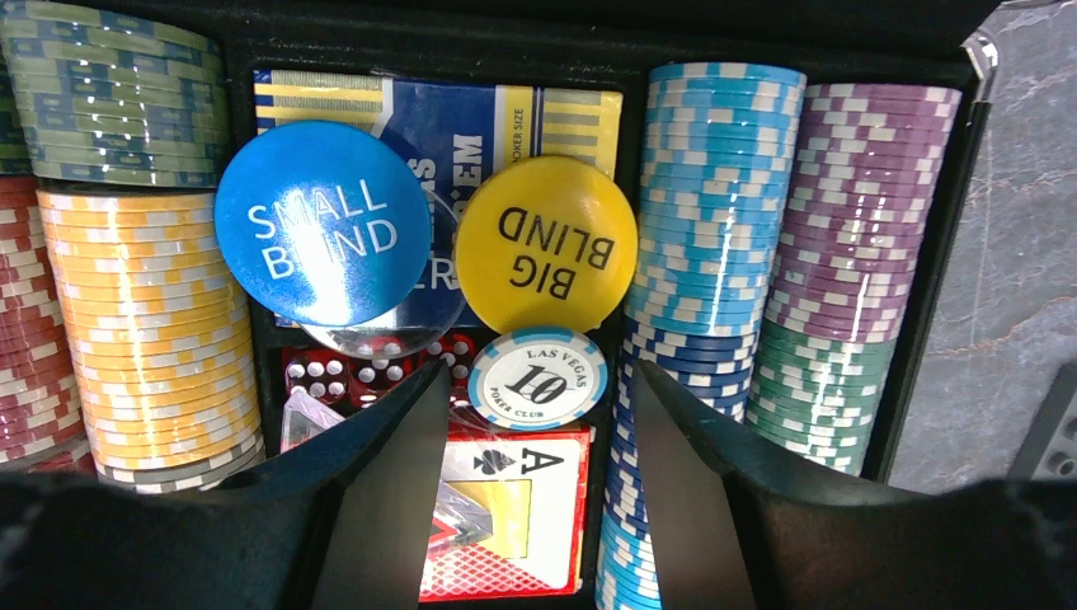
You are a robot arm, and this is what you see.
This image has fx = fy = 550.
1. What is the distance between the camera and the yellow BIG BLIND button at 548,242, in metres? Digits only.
0.143
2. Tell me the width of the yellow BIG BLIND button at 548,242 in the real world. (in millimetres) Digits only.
49
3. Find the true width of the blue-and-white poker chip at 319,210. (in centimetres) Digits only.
4.9
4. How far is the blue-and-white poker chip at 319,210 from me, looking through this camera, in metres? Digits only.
0.129
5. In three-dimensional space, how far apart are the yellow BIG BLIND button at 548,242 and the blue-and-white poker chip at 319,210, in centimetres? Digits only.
5.6
